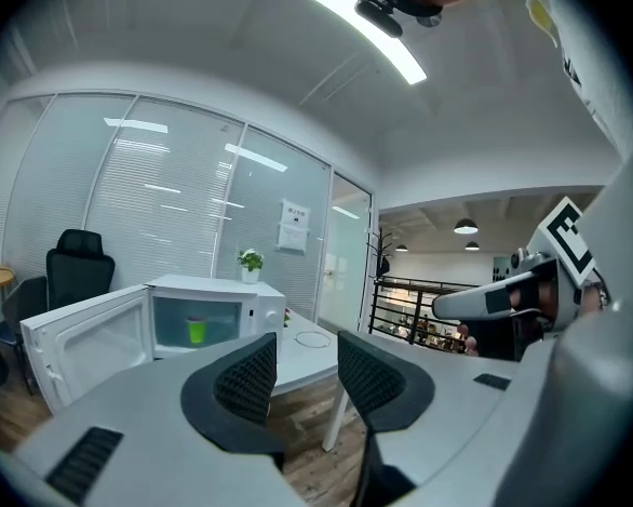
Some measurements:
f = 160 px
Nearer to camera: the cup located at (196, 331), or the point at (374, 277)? cup located at (196, 331)
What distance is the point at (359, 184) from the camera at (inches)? 93.9
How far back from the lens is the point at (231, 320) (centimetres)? 51.1
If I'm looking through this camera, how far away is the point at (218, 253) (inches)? 48.0
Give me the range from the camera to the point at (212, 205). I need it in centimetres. 117.7
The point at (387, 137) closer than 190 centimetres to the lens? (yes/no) no
